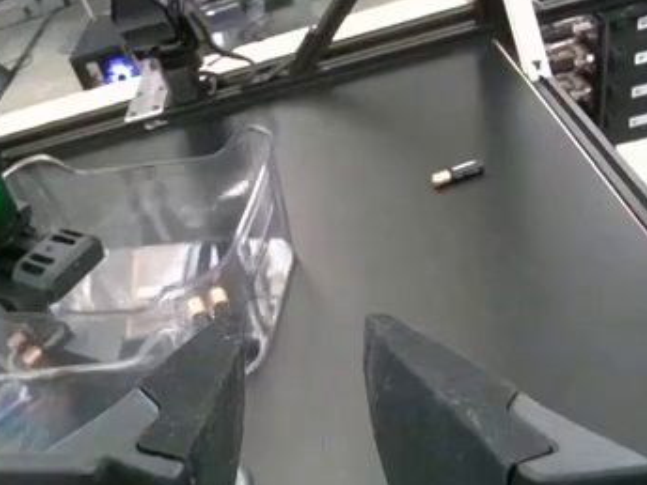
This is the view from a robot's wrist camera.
The lone dark battery at x=456, y=175 has a depth from the camera of 56.3 cm.
The distance of the lone dark battery at x=456, y=175 from the point at x=232, y=425 is about 50.2 cm.
The depth at the point at x=232, y=425 is 8.6 cm.
Comparing how far the point at x=200, y=249 and the point at x=456, y=38 are from the camera, the nearer is the point at x=200, y=249.
Relative to the camera, the point at x=631, y=12 sits at a depth of 71.2 cm.
Of the point at x=205, y=87 and the point at x=555, y=96, the shallower in depth is the point at x=555, y=96.
